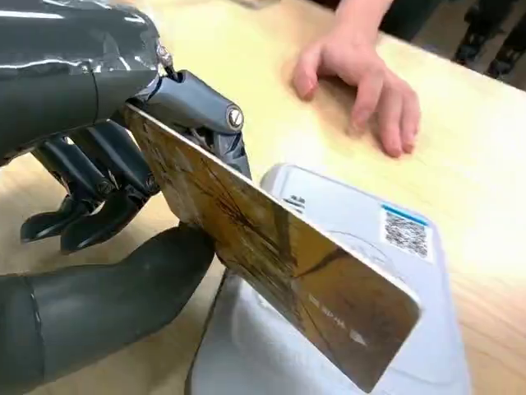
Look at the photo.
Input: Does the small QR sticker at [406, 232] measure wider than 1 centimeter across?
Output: Yes
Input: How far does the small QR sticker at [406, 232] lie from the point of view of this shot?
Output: 16.3 centimeters
